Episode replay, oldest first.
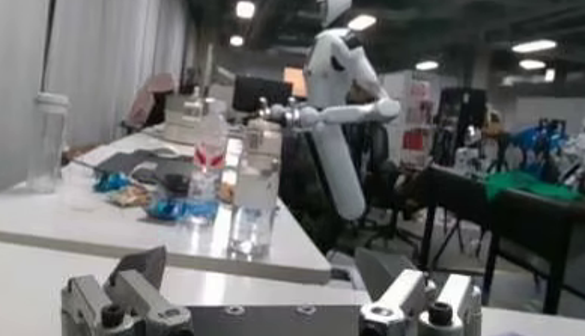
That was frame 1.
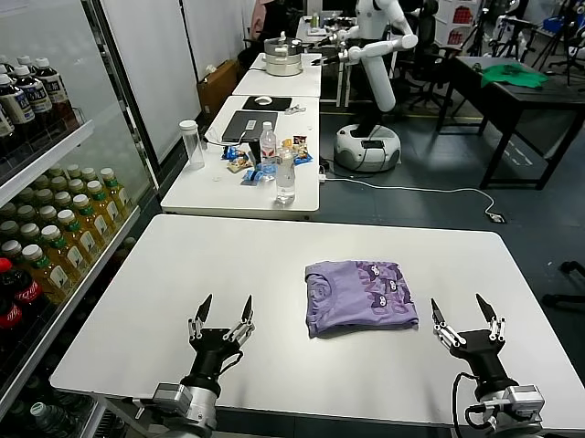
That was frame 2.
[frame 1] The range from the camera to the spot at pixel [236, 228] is 768 mm.
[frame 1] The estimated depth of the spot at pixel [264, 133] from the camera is 749 mm.
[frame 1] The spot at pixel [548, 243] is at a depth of 2195 mm.
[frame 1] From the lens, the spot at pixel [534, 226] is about 2260 mm away.
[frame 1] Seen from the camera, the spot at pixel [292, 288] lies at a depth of 666 mm.
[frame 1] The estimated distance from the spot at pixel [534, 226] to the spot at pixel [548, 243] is 91 mm.
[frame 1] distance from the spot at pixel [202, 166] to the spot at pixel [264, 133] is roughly 197 mm
